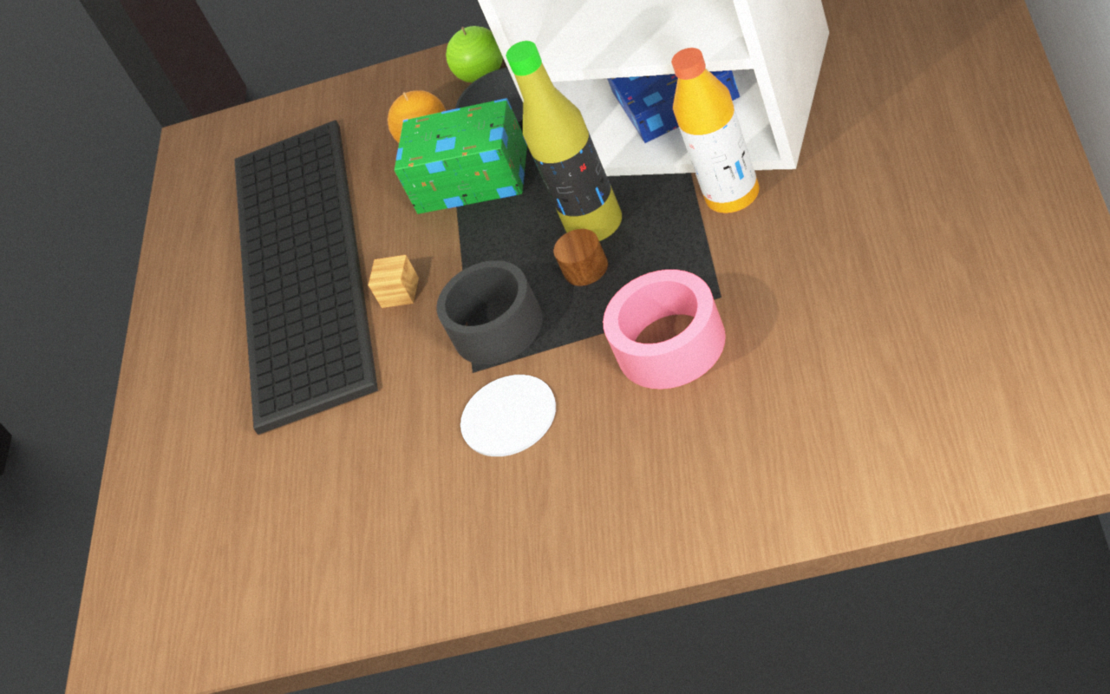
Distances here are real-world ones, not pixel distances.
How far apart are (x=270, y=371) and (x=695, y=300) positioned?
0.45 metres

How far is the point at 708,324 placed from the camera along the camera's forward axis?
151.6 cm

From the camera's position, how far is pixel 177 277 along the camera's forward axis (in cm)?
187.7

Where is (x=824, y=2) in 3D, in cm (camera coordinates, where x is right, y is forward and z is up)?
(29.4, 183.0, 37.7)

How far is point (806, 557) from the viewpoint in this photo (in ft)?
4.52

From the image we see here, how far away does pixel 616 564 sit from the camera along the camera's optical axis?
1.43 metres

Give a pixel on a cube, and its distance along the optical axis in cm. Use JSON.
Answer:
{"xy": [394, 281], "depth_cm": 170.4}

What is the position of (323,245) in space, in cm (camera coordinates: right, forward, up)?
(-24.9, 180.6, 11.0)

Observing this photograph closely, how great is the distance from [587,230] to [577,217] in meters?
0.02

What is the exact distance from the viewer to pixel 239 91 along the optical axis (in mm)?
3712

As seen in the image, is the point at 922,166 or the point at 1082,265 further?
the point at 922,166

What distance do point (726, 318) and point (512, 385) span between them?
0.698 ft

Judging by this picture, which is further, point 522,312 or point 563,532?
point 522,312

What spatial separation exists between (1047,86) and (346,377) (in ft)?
2.45

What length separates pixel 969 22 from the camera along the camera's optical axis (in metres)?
1.74

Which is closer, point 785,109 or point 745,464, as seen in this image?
point 745,464

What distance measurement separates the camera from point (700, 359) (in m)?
1.53

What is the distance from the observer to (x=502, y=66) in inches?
76.33
